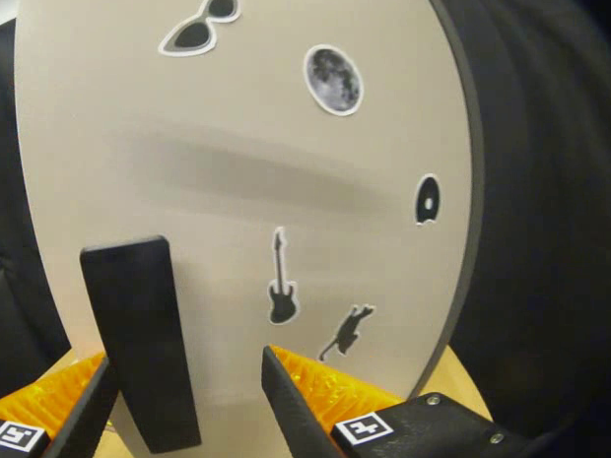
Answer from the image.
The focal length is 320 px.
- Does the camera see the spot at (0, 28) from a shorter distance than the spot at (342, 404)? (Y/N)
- N
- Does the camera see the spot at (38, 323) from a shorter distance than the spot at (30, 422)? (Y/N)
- N
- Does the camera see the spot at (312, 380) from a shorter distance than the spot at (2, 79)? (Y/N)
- Y
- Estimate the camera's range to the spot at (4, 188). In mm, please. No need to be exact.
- 640 millimeters from the camera.
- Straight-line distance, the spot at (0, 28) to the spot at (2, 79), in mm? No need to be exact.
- Best guess: 298 millimeters.
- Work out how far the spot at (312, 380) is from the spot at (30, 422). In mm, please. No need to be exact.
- Roughly 109 millimeters.
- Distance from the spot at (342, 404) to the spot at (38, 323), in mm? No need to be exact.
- 1076 millimeters
